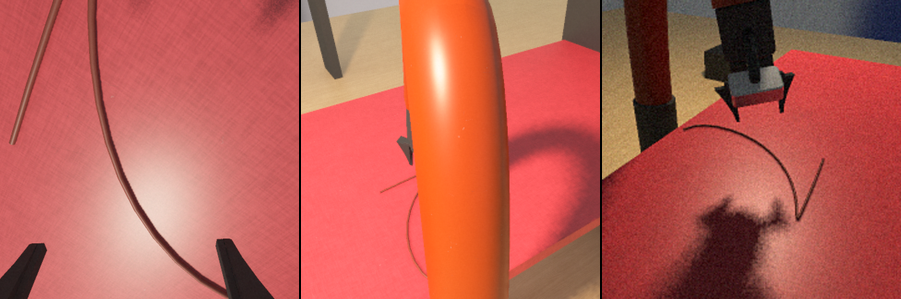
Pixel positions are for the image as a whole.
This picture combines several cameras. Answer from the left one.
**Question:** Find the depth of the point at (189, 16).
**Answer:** 13.7 cm

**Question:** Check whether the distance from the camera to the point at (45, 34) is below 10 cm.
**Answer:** no

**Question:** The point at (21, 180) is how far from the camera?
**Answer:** 21.2 cm

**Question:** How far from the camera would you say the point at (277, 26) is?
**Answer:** 13.1 cm

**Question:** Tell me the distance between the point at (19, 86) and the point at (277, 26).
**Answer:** 16.5 cm

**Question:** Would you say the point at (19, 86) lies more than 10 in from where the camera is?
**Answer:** no

